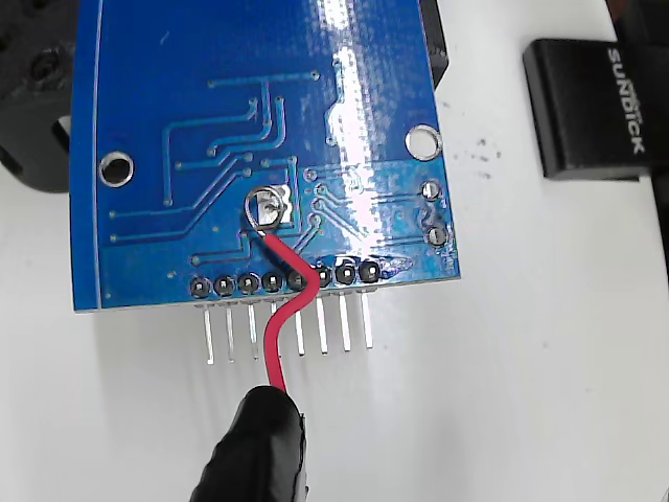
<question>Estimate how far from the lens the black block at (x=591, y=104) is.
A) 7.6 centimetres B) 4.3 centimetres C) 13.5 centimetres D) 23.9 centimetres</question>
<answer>D</answer>
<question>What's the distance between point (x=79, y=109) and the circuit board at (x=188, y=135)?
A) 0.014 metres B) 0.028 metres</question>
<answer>B</answer>
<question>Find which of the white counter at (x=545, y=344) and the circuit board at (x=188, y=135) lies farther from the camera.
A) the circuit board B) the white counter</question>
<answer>B</answer>
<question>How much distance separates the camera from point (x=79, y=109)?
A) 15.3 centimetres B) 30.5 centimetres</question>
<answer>A</answer>
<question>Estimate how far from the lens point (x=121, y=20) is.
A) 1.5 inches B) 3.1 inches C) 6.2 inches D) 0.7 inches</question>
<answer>C</answer>
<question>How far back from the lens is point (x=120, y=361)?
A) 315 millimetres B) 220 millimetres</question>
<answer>B</answer>
